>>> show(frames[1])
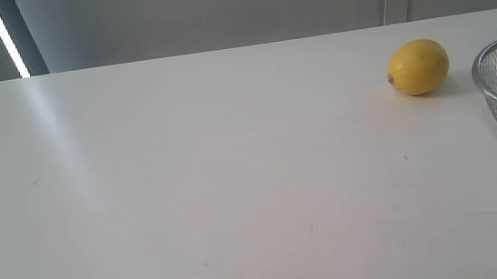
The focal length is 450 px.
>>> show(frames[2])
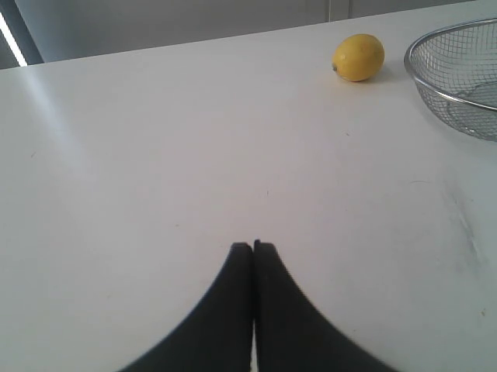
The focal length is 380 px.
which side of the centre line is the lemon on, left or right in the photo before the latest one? right
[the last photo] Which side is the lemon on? right
